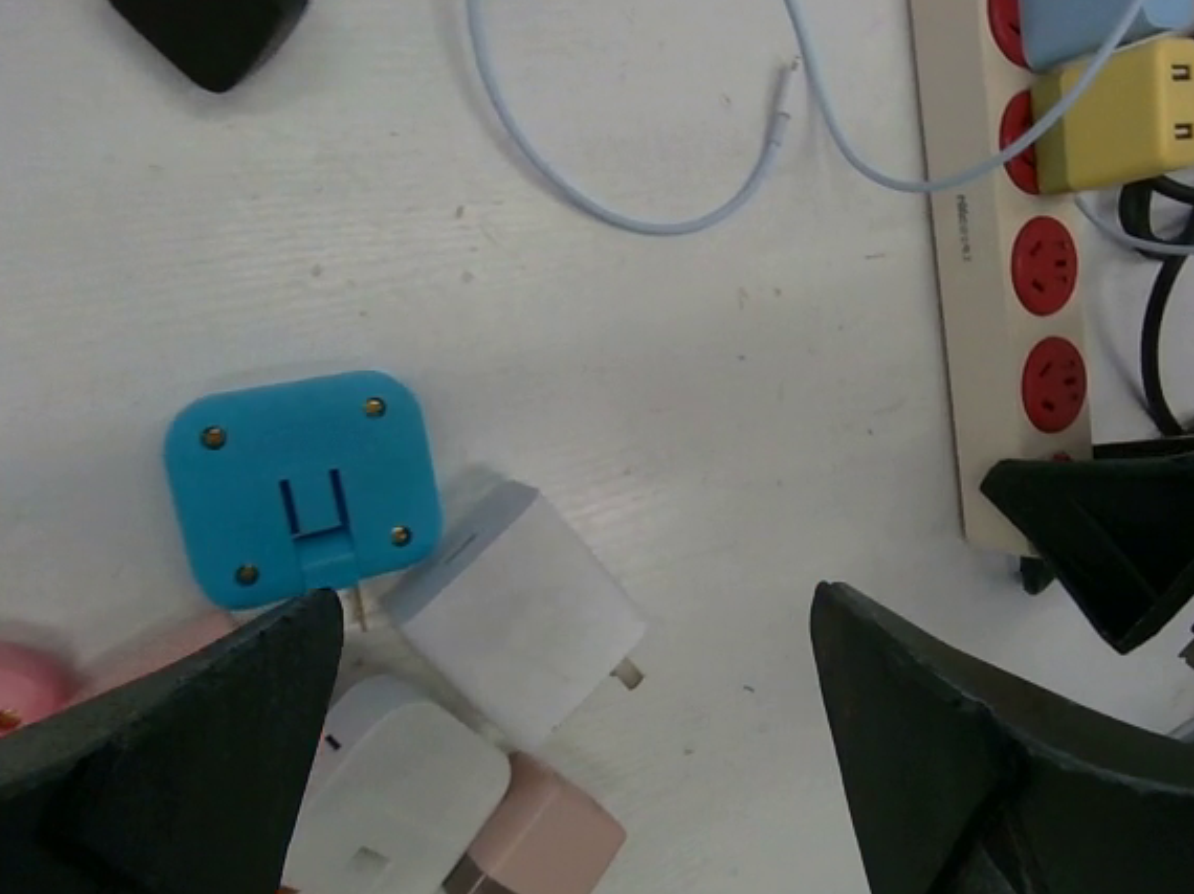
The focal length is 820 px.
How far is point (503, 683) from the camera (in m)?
0.224
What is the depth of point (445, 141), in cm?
23.2
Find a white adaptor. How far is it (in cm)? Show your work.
Position in the image: (514, 610)
Edge pixels: (446, 540), (594, 688)
Size in pixels = sqrt((594 - 446)^2 + (688 - 540)^2) = 209 px
Actual size ≈ 6.0 cm
Depth = focal length * actual size / size in pixels = 820 * 6.0 / 209 = 23.5 cm
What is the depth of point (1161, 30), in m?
0.257
